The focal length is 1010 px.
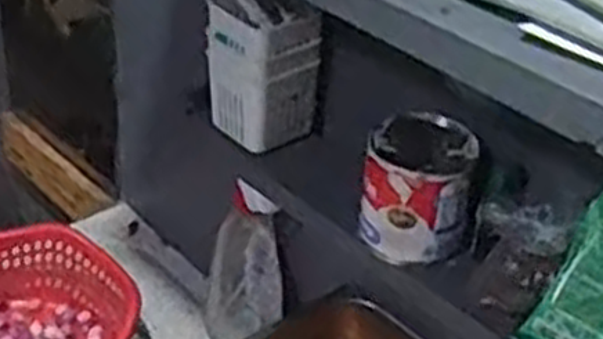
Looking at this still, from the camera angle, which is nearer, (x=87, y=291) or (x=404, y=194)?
(x=404, y=194)

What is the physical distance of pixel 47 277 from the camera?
1.024m

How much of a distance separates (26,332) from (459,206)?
1.609 feet

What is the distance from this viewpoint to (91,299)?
1.025 m

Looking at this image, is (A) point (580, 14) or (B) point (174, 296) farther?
(B) point (174, 296)

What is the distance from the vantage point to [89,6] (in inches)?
64.80

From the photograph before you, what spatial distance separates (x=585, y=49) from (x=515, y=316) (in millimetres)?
297

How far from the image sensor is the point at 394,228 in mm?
701

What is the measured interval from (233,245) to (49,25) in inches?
32.06

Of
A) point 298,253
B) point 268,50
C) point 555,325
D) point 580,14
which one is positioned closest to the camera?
point 580,14

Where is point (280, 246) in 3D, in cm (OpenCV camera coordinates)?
(-2.0, 7.2, 93.7)

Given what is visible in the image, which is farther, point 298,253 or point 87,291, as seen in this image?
point 87,291

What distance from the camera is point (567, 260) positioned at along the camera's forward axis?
642mm

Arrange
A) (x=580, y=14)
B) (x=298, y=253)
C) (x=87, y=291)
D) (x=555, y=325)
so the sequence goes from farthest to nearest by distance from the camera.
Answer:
(x=87, y=291), (x=298, y=253), (x=555, y=325), (x=580, y=14)

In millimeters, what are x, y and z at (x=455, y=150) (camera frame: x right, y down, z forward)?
(105, -13, 694)

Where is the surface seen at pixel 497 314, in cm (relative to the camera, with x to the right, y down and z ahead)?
(12.8, 9.5, 66.6)

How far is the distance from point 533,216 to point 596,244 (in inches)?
1.72

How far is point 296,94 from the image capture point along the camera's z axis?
0.805 meters

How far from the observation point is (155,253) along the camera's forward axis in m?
1.150

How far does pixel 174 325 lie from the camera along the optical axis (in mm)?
1013

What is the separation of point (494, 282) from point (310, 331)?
251mm

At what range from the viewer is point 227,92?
31.51 inches
